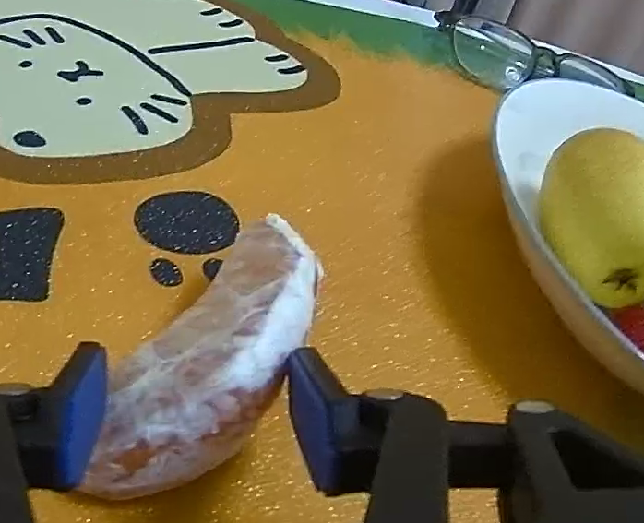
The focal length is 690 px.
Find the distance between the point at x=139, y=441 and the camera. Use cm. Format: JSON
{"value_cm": 13.5}

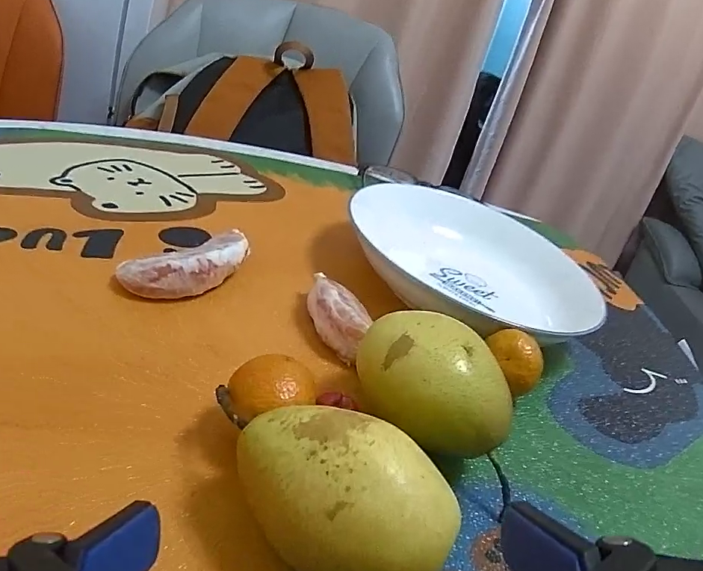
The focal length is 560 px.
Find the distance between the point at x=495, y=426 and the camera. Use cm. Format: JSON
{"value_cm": 23.5}

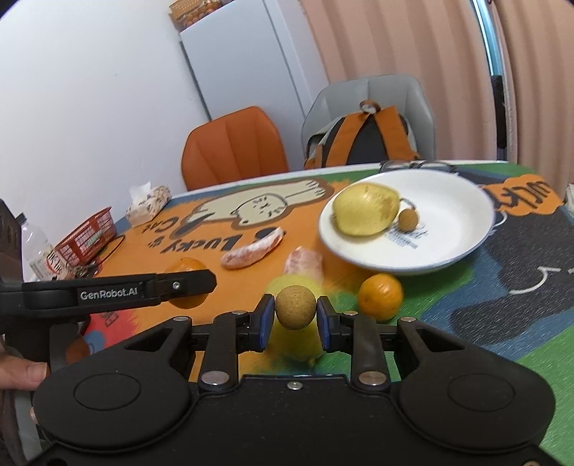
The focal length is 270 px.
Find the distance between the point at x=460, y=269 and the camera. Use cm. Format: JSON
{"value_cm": 23.3}

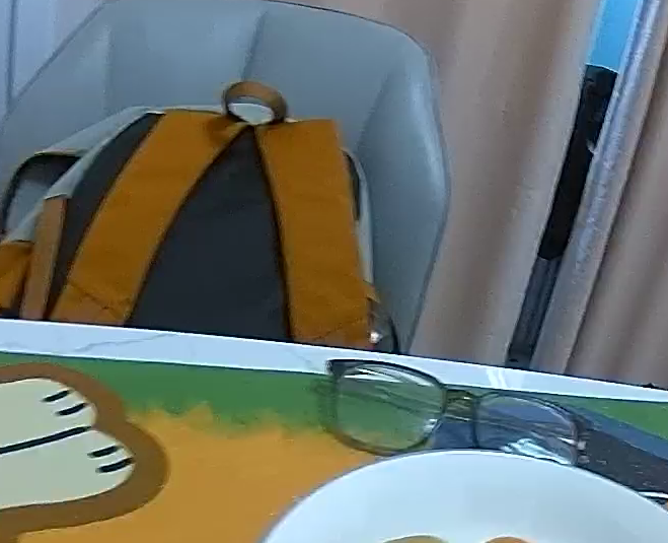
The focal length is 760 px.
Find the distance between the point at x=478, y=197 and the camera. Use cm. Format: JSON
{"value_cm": 154.9}

